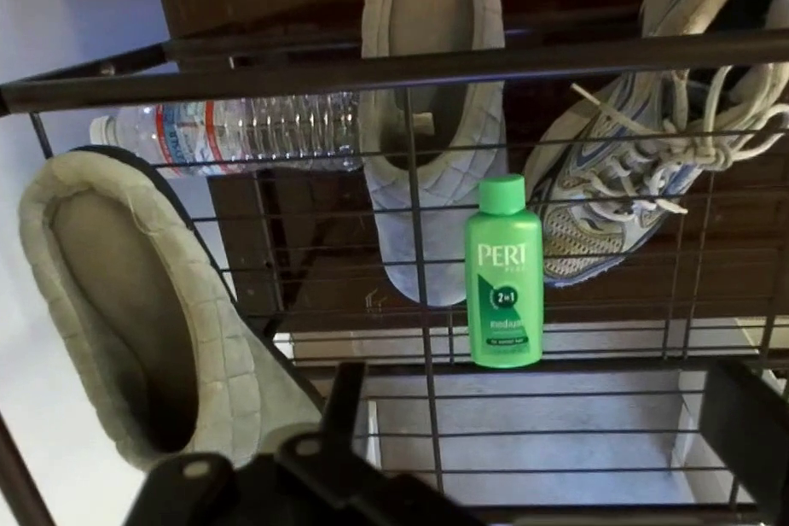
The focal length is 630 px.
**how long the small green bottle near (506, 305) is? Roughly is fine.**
10 centimeters

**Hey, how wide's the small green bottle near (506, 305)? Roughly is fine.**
4 centimeters

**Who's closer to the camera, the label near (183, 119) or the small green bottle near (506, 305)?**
the small green bottle

